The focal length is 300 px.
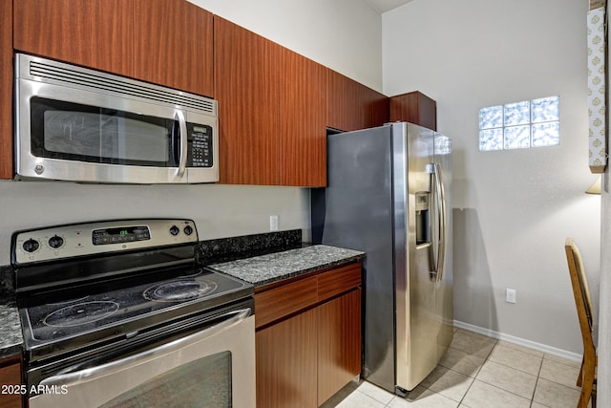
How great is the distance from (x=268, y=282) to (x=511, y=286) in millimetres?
2360

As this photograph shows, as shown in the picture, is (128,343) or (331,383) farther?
(331,383)

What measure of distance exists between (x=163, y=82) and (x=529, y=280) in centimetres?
308

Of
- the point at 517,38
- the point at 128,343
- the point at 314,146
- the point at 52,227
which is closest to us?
the point at 128,343

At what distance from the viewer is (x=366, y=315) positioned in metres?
2.12

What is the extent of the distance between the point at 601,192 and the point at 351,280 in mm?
1571

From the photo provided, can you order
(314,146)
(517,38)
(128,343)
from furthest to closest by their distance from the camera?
(517,38)
(314,146)
(128,343)

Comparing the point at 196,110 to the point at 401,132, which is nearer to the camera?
the point at 196,110

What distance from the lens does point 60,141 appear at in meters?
1.09

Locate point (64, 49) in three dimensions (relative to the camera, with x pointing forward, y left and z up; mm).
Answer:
(1106, 884, 567)

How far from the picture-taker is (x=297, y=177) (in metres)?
2.03

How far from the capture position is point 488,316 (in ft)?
9.18

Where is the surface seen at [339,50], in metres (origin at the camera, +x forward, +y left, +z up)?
(2.93, -0.33, 1.49)

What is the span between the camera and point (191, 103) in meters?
1.45

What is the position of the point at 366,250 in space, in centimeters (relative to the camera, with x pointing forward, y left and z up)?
(211, -42, -33)

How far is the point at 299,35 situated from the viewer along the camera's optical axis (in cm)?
254

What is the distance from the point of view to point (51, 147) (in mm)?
1069

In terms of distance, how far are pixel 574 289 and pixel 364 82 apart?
2493 mm

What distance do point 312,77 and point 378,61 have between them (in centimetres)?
167

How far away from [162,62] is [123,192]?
26.8 inches

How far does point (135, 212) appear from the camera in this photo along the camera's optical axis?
1601 millimetres

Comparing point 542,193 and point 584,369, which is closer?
point 584,369

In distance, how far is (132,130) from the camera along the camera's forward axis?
4.18 ft
